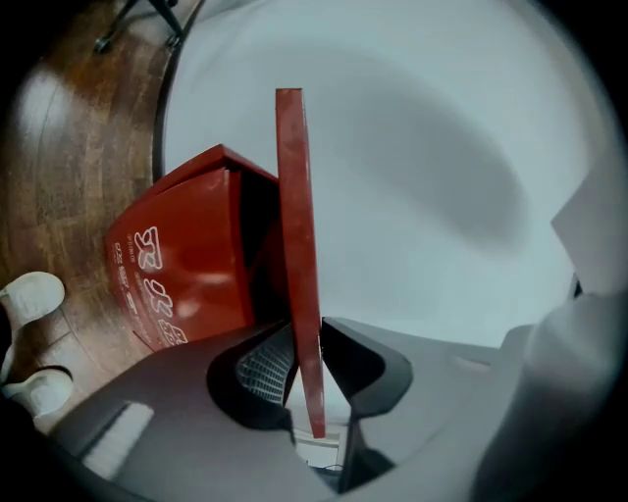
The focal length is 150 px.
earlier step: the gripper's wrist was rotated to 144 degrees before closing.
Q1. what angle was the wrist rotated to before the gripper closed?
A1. the wrist was rotated to 144 degrees.

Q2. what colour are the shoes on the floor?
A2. white or off-white

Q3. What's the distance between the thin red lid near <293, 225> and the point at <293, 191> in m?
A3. approximately 0.020 meters

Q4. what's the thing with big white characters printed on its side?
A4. it looks like a red box, sitting open near the edge of the table.

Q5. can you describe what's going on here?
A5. a gripper is holding a thin red panel upright next to an open red box on a white table. there's a wooden floor off to the left, with someone's shoes and part of a chair base in view.

